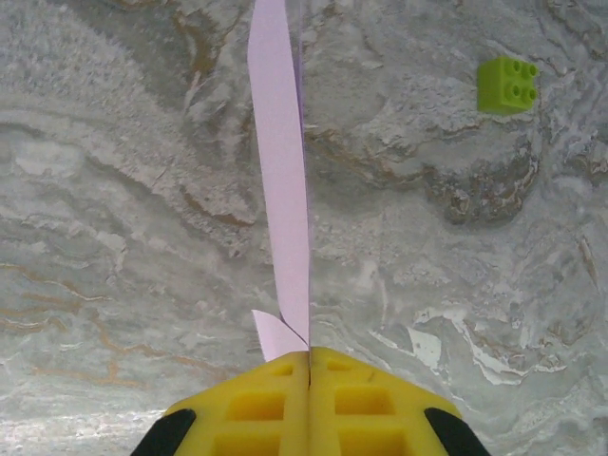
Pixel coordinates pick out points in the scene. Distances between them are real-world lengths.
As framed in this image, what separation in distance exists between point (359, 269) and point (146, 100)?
0.145 metres

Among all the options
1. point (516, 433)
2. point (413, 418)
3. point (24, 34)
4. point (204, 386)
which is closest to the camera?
point (413, 418)

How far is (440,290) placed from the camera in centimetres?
24.9

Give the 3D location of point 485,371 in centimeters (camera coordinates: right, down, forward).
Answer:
(13.2, 10.5, 26.8)

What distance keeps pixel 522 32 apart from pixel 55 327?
0.353m

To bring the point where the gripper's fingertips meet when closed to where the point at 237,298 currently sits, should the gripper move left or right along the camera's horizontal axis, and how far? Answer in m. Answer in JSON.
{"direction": "left", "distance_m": 0.036}

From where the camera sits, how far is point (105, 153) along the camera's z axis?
0.166m

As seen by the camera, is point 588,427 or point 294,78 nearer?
point 294,78

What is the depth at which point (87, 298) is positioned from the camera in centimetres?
16.4

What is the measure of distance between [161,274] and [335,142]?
0.117 metres

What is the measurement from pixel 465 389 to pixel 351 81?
8.73 inches

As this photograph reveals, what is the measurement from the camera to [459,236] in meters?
0.255

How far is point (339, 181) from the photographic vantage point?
215mm

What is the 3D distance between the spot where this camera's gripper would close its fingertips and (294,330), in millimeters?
112

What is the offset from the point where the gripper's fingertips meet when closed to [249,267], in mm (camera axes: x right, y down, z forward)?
(-30, -15, 101)

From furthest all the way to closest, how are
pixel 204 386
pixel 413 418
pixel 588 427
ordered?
1. pixel 588 427
2. pixel 204 386
3. pixel 413 418

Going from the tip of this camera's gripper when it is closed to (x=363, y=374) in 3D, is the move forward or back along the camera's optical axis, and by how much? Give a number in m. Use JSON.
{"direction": "back", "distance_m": 0.017}

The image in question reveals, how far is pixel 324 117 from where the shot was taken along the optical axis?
21.0 centimetres

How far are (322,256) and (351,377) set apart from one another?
13.8 cm

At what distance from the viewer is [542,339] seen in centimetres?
29.5

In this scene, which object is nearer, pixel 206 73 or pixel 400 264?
pixel 206 73

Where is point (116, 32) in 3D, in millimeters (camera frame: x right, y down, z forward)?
(-85, -89, 166)

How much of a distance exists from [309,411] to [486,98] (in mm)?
257

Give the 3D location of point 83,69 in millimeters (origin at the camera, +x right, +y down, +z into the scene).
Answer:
(-97, -70, 161)

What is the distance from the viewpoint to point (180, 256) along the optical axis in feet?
0.590

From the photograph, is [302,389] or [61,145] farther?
[61,145]

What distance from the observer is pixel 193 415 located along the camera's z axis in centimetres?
6.2
